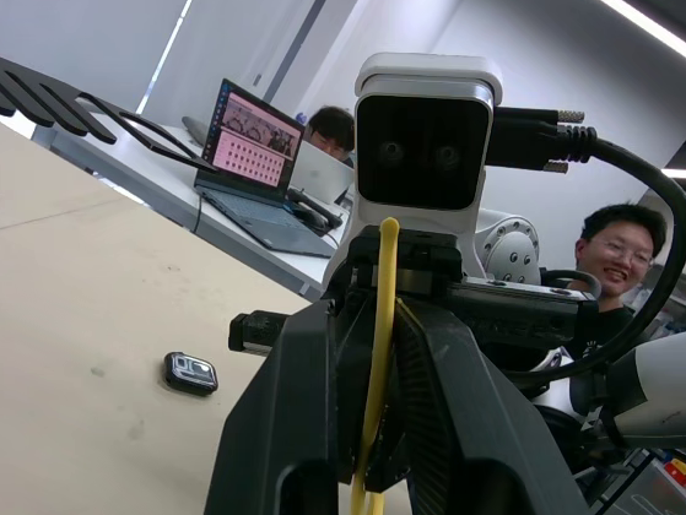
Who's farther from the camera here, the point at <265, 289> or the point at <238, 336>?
The point at <265, 289>
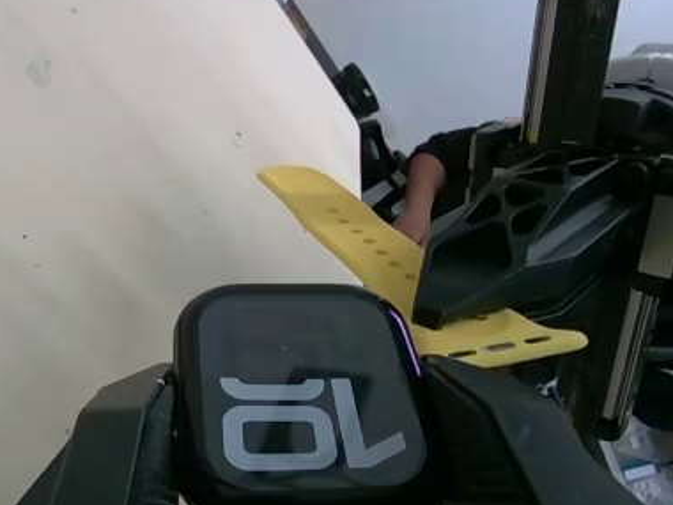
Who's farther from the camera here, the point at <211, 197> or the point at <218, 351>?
The point at <211, 197>
